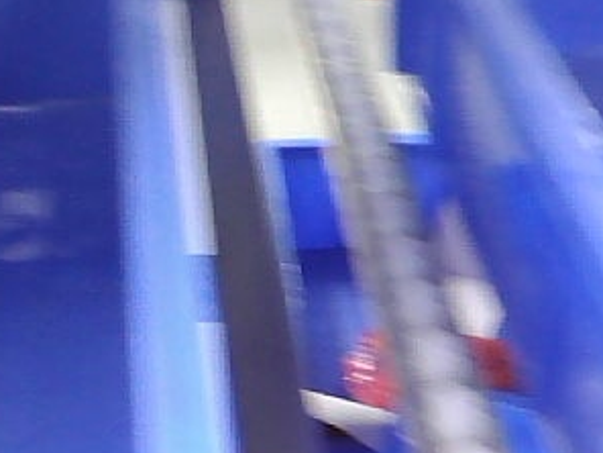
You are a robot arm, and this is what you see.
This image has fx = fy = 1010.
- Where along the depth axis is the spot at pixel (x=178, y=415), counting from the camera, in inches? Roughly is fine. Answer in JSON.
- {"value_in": 10}
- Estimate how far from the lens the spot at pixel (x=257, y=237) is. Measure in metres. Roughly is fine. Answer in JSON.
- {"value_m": 0.50}
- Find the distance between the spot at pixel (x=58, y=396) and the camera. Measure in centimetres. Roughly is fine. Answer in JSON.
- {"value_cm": 48}
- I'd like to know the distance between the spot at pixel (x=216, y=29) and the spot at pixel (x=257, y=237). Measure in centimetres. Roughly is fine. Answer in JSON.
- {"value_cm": 18}
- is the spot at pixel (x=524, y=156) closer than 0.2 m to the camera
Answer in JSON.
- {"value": false}
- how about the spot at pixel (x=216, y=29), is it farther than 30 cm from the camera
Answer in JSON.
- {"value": true}
